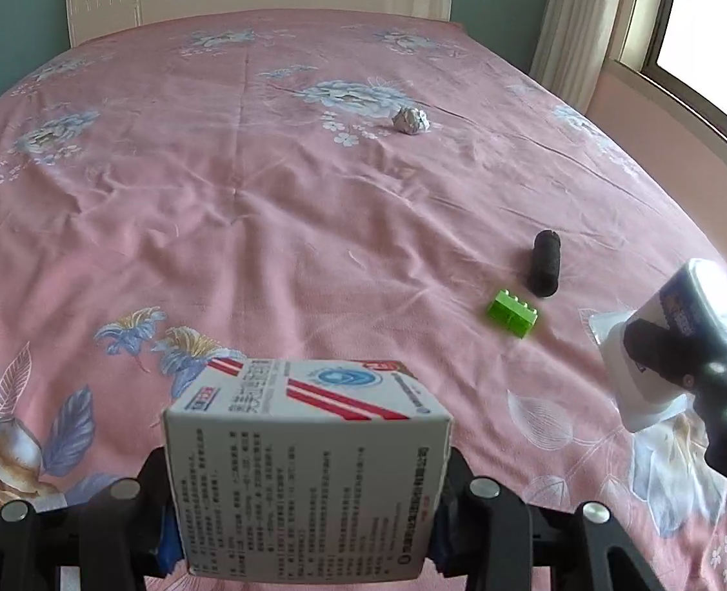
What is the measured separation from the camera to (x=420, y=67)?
0.91 m

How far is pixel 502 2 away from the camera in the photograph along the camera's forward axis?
59.81 inches

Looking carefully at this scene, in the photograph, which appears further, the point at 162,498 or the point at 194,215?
the point at 194,215

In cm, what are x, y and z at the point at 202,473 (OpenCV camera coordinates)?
(-3.0, 3.4, 6.5)

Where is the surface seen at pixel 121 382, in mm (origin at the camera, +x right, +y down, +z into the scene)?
(-181, 66, 253)

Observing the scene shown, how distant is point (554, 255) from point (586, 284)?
6.3 centimetres

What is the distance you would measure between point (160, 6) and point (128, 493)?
6.348ft

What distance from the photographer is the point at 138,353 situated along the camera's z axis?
0.27 meters

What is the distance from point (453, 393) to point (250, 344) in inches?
6.40

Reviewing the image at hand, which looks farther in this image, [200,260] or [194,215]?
[194,215]

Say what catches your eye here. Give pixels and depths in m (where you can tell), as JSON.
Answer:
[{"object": "black foam cylinder", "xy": [545, 262], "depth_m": 0.375}, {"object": "white medicine box", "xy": [308, 468], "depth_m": 0.068}, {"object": "pink floral bedsheet", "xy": [208, 210], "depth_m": 0.409}, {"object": "green toy brick", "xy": [513, 313], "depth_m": 0.343}, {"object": "window", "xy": [724, 16]}, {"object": "crumpled paper ball", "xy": [411, 120], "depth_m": 0.567}]

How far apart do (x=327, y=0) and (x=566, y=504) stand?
1908mm

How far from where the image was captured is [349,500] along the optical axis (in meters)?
0.07

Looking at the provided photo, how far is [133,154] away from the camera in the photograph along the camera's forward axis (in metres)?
0.48

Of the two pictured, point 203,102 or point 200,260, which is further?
point 203,102

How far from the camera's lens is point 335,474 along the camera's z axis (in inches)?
2.73

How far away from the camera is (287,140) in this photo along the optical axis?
1.728 ft

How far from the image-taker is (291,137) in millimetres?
533
